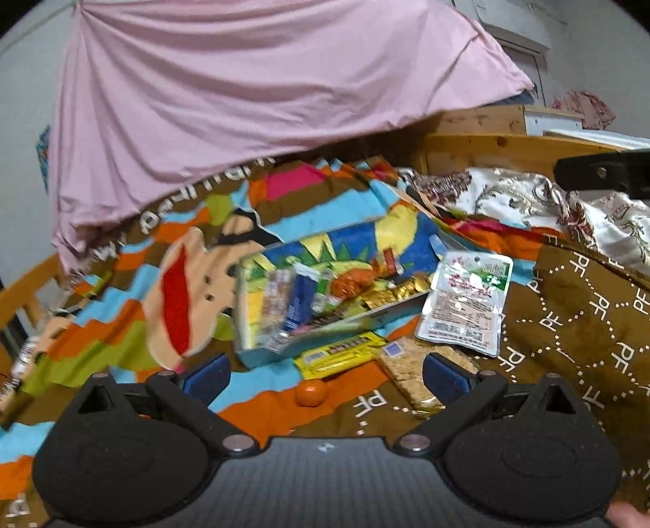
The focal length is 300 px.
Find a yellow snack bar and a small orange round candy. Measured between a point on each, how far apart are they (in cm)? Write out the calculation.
Yellow snack bar: pixel (339, 358), depth ~ 33.2 cm
Small orange round candy: pixel (311, 393), depth ~ 29.7 cm
Offset in the image plane ~ 4.2 cm
Depth offset = 33.2 - 29.7 = 3.5 cm
Distance = sqrt(offset in the image plane**2 + depth offset**2) = sqrt(4.2**2 + 3.5**2) = 5.5 cm
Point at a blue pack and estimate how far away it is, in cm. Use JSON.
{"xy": [298, 301], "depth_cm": 43.3}
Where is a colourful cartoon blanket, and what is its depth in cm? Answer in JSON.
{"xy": [133, 309], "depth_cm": 40.8}
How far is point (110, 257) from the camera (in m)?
0.596
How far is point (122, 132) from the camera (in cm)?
69.7
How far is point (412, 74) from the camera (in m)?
0.677
